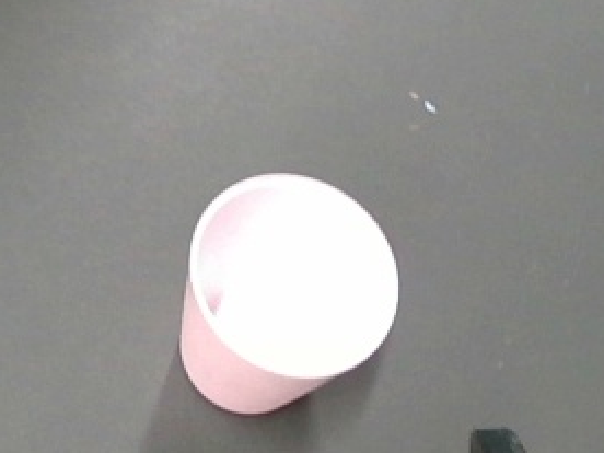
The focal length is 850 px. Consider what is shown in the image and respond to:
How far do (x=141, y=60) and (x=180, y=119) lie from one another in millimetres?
40

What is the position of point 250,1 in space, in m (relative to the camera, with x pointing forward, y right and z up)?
(0.466, -0.029, 0.126)

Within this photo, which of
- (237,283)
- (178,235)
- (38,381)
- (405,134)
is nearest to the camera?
(38,381)

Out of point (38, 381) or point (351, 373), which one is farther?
point (351, 373)

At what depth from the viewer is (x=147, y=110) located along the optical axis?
41.2 cm

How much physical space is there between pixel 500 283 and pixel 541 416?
0.07 meters

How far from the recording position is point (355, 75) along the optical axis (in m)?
0.46

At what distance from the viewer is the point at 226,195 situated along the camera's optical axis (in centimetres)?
30.1

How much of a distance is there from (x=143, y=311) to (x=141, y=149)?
82 millimetres

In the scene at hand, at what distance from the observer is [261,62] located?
44.7 centimetres

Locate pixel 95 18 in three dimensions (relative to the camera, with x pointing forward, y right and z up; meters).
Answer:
(0.430, -0.107, 0.108)

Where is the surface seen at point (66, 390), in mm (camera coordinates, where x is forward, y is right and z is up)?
(339, -94, -65)

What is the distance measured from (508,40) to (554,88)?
4.0cm

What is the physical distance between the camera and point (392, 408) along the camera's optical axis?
1.236 ft

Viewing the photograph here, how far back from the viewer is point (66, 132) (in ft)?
1.29

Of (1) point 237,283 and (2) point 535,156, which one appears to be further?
(2) point 535,156

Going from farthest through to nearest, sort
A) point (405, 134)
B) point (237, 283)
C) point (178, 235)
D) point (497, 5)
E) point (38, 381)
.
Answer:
point (497, 5) > point (405, 134) > point (178, 235) > point (237, 283) > point (38, 381)

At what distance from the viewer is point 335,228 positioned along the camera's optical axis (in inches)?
12.83

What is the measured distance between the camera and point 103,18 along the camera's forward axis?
1.415ft

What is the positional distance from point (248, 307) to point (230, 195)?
0.08 m

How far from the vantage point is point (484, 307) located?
416 mm

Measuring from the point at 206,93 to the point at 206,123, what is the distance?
0.02 meters
